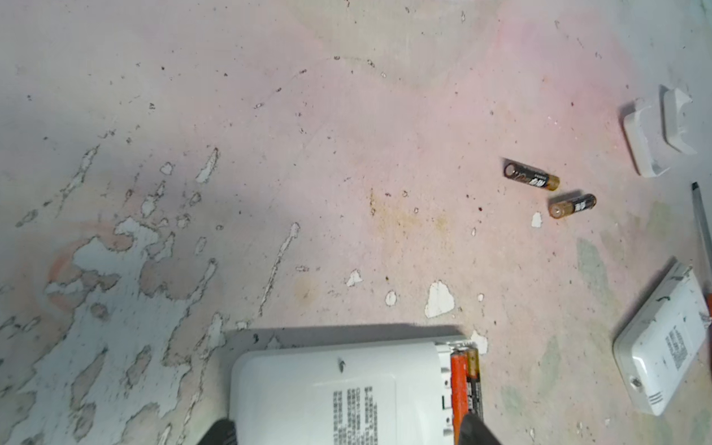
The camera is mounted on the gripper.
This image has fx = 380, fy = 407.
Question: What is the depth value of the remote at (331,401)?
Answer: 155 millimeters

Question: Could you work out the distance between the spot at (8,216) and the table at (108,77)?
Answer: 59 millimeters

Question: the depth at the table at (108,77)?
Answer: 145 millimeters

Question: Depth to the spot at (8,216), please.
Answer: 125 millimeters

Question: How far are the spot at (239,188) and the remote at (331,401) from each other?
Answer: 92 millimeters

